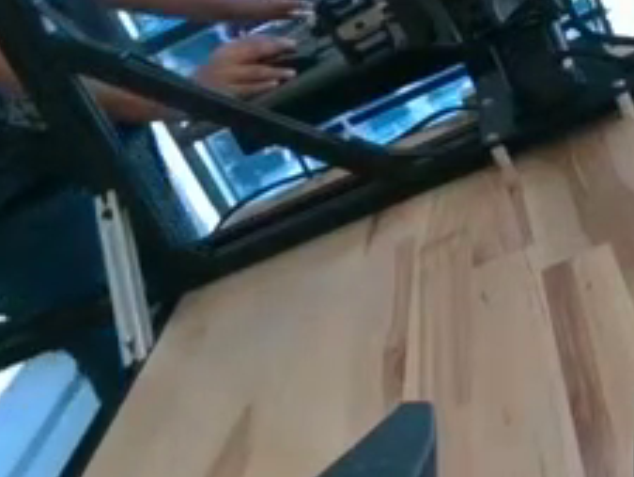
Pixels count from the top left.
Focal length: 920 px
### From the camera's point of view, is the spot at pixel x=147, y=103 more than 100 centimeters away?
no

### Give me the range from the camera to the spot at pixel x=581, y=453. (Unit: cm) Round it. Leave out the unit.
38

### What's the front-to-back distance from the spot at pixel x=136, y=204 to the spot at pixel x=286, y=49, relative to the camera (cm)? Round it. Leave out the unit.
35

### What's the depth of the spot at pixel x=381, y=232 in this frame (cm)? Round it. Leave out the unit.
73

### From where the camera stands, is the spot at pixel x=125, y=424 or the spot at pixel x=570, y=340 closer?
spot at pixel x=570, y=340

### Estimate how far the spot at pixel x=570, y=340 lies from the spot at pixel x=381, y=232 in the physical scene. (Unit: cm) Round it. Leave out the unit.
29

